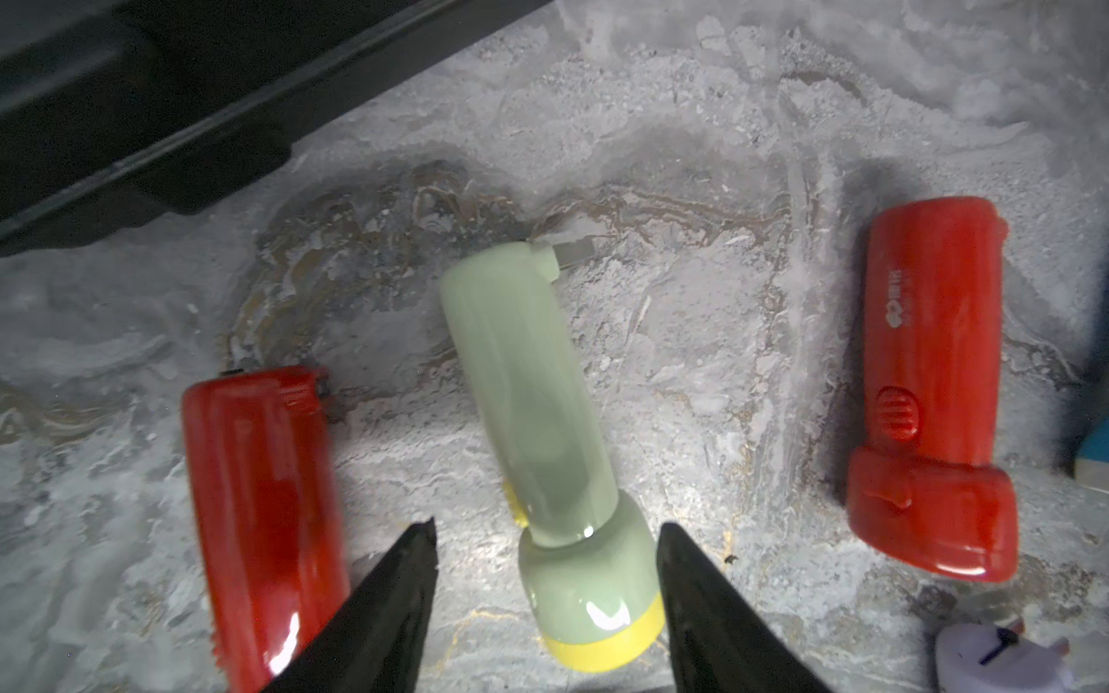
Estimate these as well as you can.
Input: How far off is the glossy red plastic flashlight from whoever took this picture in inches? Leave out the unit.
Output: 4.4
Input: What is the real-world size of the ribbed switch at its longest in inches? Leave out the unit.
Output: 0.7
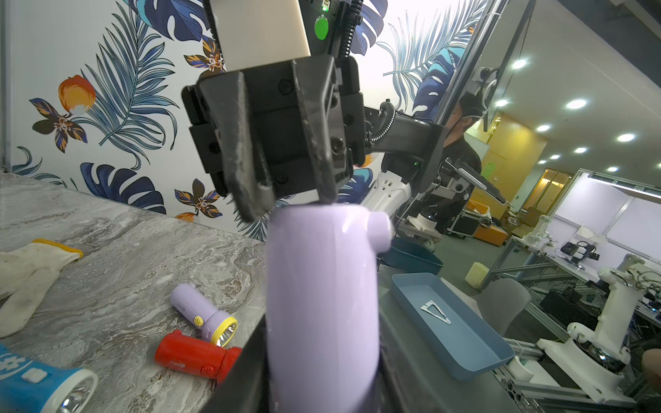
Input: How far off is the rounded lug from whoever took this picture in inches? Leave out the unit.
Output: 3.1
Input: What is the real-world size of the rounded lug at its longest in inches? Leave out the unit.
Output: 0.5
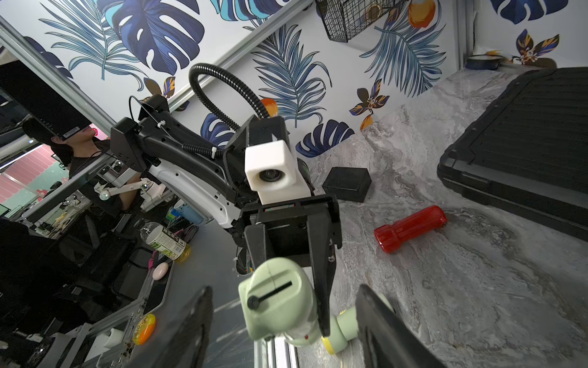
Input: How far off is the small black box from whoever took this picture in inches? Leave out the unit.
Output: 20.5
